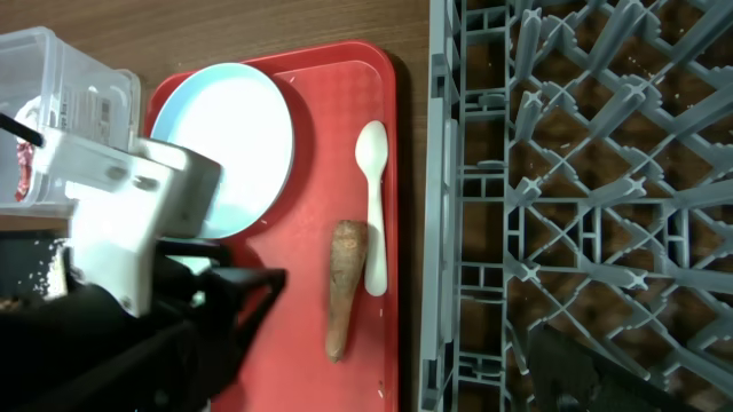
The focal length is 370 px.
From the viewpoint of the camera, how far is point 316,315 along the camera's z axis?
0.35 meters

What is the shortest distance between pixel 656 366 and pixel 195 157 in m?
0.33

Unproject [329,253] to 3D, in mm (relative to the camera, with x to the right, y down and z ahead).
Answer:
(-31, 45, 350)

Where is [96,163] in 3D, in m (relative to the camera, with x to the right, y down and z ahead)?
(-0.113, -0.018, 0.157)

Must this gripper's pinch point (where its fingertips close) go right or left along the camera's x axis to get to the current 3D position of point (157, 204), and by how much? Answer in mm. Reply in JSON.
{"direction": "left", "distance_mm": 86}

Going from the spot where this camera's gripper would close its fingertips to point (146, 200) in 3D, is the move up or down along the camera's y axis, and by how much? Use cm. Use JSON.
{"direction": "up", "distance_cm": 3.7}

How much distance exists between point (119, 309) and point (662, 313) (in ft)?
1.10

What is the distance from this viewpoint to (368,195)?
338 millimetres

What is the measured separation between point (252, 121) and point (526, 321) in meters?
0.32

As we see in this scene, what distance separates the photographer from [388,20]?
35.8cm

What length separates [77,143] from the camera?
150mm

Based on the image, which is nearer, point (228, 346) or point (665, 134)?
point (228, 346)

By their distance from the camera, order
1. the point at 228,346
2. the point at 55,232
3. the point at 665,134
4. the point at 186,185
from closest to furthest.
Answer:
1. the point at 186,185
2. the point at 228,346
3. the point at 665,134
4. the point at 55,232

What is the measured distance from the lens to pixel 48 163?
146 millimetres

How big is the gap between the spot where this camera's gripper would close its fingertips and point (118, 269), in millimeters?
128

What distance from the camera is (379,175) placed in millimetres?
334

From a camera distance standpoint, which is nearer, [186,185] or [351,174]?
[186,185]

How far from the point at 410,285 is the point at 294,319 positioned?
0.389 feet

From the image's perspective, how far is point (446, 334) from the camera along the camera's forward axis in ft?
0.82

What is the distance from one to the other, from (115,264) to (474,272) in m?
0.24

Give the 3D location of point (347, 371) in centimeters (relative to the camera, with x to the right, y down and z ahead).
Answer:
(-1.4, 14.9, 33.2)

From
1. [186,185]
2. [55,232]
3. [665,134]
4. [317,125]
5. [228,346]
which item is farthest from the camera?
[55,232]

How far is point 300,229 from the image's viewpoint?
1.190 feet

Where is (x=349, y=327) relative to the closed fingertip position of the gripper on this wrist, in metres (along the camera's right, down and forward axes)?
(-0.011, 0.076, 0.241)

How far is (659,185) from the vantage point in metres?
0.26

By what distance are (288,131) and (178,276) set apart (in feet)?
0.68

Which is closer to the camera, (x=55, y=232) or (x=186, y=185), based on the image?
(x=186, y=185)
